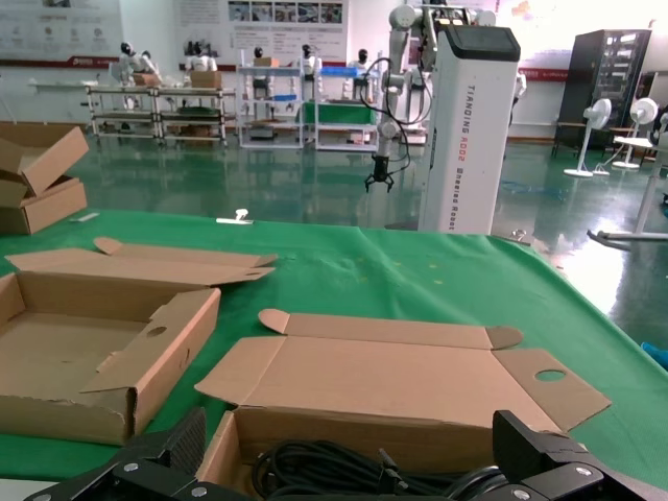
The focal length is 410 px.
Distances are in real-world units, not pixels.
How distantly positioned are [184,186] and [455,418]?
12.566 ft

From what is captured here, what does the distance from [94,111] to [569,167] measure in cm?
638.1

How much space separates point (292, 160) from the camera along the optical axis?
4.889 metres

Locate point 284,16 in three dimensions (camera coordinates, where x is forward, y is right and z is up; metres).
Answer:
(5.497, -0.700, 3.204)

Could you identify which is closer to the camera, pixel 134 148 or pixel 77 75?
pixel 134 148

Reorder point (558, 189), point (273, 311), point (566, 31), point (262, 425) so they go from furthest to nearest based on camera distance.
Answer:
1. point (566, 31)
2. point (558, 189)
3. point (273, 311)
4. point (262, 425)

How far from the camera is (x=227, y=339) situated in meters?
0.467

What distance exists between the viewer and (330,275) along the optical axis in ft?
2.100

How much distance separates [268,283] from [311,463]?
0.337m

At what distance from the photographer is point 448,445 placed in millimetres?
303

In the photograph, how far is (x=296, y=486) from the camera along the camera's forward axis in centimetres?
27.9

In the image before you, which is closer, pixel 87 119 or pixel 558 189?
pixel 558 189

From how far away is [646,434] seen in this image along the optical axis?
364mm

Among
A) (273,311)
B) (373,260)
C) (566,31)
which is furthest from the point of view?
(566,31)

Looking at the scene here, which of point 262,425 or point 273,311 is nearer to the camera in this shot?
point 262,425

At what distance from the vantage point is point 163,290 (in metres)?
0.469

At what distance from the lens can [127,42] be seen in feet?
18.687

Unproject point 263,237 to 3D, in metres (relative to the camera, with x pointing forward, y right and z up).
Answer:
(0.761, -0.135, 0.028)

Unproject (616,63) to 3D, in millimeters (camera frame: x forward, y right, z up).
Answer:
(4722, 3275, 2214)

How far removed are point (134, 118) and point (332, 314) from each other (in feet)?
20.310

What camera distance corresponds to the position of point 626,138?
4.591 metres

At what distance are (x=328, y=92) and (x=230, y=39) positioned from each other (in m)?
1.710

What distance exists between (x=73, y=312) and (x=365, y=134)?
16.312 ft
